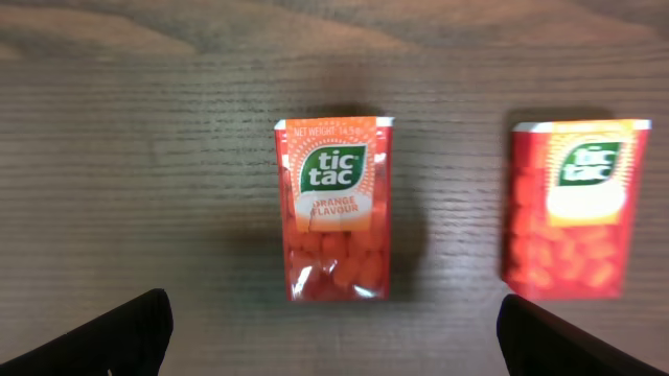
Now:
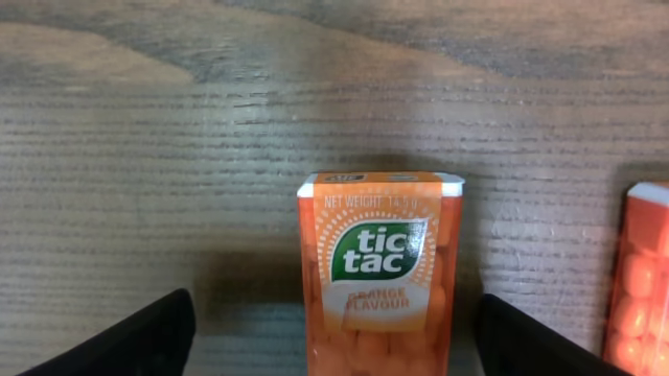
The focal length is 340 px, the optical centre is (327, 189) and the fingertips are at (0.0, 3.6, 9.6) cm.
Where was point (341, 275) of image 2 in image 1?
[307, 187]
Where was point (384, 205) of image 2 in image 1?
[336, 133]
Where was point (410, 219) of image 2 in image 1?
[355, 144]
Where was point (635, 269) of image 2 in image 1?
[522, 186]
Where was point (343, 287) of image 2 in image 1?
[309, 197]
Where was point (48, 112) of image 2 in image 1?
[82, 76]
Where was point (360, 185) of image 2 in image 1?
[319, 119]
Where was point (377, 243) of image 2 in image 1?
[333, 162]
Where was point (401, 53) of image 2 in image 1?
[349, 30]
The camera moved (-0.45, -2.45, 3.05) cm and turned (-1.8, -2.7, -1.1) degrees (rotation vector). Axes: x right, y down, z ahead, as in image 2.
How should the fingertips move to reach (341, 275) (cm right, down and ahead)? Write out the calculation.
Same point in image 1: (307, 187)
Lens distortion: small
With the camera's turn undone = (307, 187) rotated by (1.8, 2.7, 1.1) degrees = (323, 176)
Shift in y = 176 - 275 = -99 px
Pixels from centre = 176 - 189 = -13 px
Depth = (focal length × move down - pixels from centre × move ahead) / shift = (340 × (-2.45) - (-13) × 3.05) / (-99) = (-833 - (-39.65)) / (-99) = -793.35 / (-99) = 8.0 cm
Right of the camera = (x - centre x) × depth / focal length = (341 - 327) × 8.0 / 340 = 0.3 cm
Down from the camera = (y - centre y) × depth / focal length = (275 - 189) × 8.0 / 340 = 2.0 cm
Offset = (right, down, depth) - fingertips = (0.3, 2.0, 8.0) - (0.0, 3.6, 9.6) = (0.3, -1.6, -1.6) cm
Would the fingertips close on that exact spot? no
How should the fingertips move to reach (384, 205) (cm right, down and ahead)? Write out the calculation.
Same point in image 1: (336, 133)
Lens distortion: small
With the camera's turn undone = (336, 133) rotated by (1.8, 2.7, 1.1) degrees = (353, 122)
Shift in y = 122 - 205 = -83 px
Pixels from centre = 122 - 189 = -67 px
Depth = (focal length × move down - pixels from centre × move ahead) / shift = (340 × (-2.45) - (-67) × 3.05) / (-83) = (-833 - (-204.35)) / (-83) = -628.65 / (-83) = 7.6 cm
Right of the camera = (x - centre x) × depth / focal length = (384 - 327) × 7.6 / 340 = 1.3 cm
Down from the camera = (y - centre y) × depth / focal length = (205 - 189) × 7.6 / 340 = 0.4 cm
Offset = (right, down, depth) - fingertips = (1.3, 0.4, 7.6) - (0.0, 3.6, 9.6) = (1.3, -3.2, -2.0) cm
Would the fingertips close on that exact spot? no
